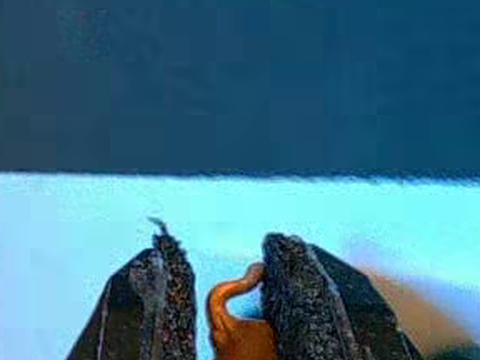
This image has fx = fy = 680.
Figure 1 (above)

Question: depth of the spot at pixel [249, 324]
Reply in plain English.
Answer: 102 millimetres from the camera.

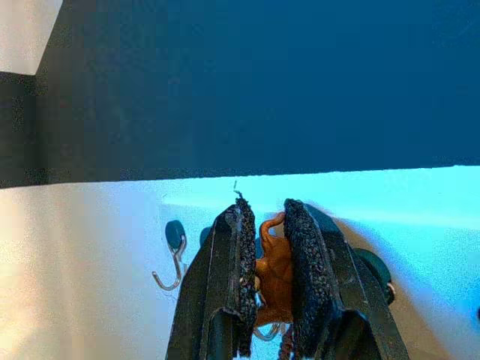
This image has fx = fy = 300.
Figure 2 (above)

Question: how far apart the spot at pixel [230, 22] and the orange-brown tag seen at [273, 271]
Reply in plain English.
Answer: Straight line: 107 millimetres.

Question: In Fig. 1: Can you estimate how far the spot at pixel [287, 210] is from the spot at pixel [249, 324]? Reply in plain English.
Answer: Around 36 millimetres, point to point.

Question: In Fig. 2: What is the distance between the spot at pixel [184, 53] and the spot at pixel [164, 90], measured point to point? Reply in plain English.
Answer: I'd say 33 millimetres.

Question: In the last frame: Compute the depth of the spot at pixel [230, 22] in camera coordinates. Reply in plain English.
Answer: Its depth is about 135 millimetres.

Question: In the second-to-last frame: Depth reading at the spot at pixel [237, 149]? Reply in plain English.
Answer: 143 millimetres from the camera.

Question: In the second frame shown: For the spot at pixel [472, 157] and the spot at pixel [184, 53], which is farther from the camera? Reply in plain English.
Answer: The spot at pixel [184, 53], it's more distant.

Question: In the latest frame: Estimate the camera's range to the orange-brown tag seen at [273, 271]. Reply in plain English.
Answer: I'd estimate 95 millimetres.

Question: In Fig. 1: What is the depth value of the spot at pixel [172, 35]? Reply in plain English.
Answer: Roughly 155 millimetres.

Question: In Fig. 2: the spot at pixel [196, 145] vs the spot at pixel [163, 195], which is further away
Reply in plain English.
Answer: the spot at pixel [163, 195]

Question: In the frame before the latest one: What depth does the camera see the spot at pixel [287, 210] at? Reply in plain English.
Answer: Close to 134 millimetres.

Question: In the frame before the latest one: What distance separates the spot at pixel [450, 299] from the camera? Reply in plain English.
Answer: That's 109 millimetres.

